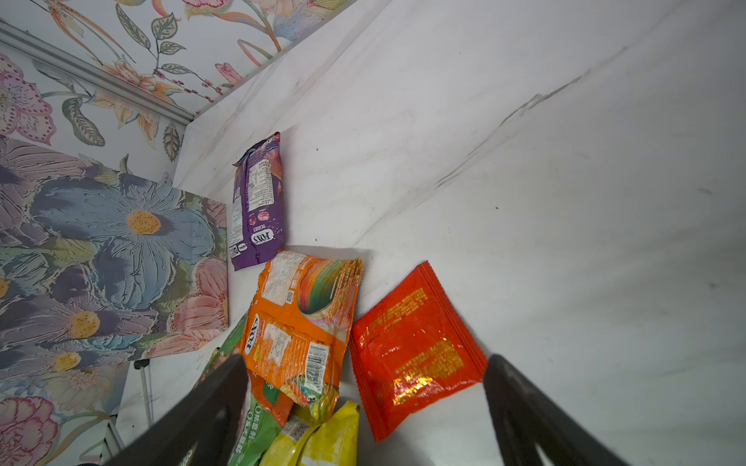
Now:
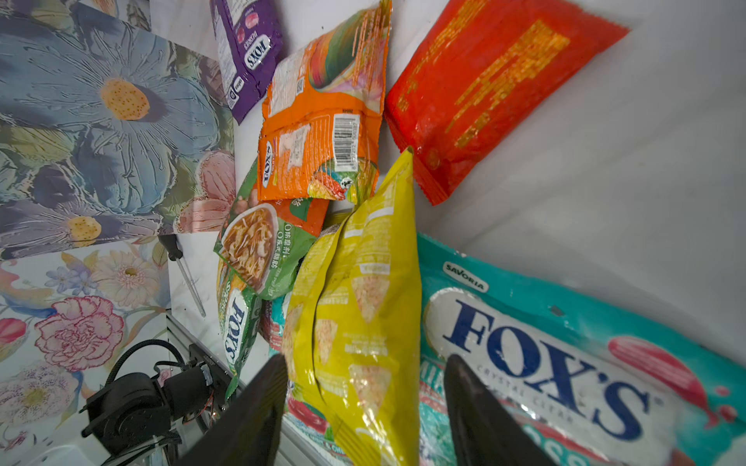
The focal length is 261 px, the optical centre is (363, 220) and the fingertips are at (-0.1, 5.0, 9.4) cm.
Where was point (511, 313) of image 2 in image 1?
out of view
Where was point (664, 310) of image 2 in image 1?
out of view
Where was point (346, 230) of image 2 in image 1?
[304, 454]
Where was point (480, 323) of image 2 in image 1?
out of view
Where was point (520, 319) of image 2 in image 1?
out of view
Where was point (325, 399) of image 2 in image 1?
out of view
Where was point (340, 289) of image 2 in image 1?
out of view
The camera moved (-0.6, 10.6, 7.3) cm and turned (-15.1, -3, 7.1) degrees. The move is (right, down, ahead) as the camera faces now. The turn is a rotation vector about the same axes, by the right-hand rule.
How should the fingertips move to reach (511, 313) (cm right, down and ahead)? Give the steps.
In image 1: out of view, so can't triangulate
Estimated depth ≈ 12.5 cm
Right of the camera ≈ 7.1 cm
Down from the camera ≈ 4.2 cm
Offset = (right, down, depth) - fingertips = (7.1, 4.2, 12.5) - (-0.1, 5.0, 9.4) = (7.2, -0.8, 3.1) cm
Is that point where the fingertips would close? no
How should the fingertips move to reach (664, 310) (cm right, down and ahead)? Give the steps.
In image 1: out of view, so can't triangulate
Estimated depth ≈ 10.8 cm
Right of the camera ≈ 12.5 cm
Down from the camera ≈ 3.5 cm
Offset = (right, down, depth) - fingertips = (12.5, 3.5, 10.8) - (-0.1, 5.0, 9.4) = (12.6, -1.5, 1.4) cm
Is that point where the fingertips would close? no
